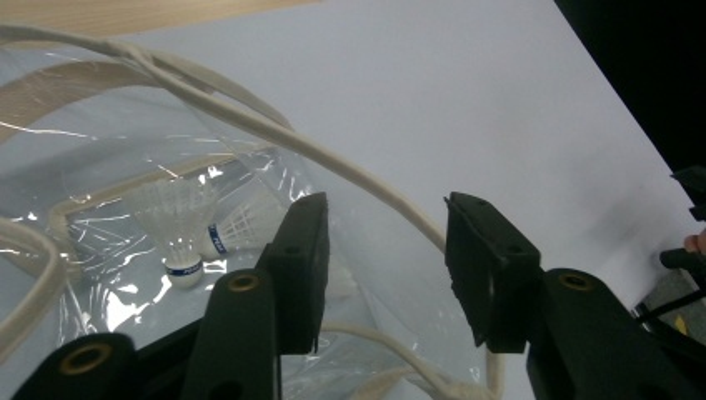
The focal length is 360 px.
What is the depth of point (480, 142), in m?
0.440
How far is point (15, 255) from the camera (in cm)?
21.9
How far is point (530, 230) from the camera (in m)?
0.424
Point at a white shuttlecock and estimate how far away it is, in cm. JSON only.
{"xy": [170, 204], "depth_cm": 28.0}
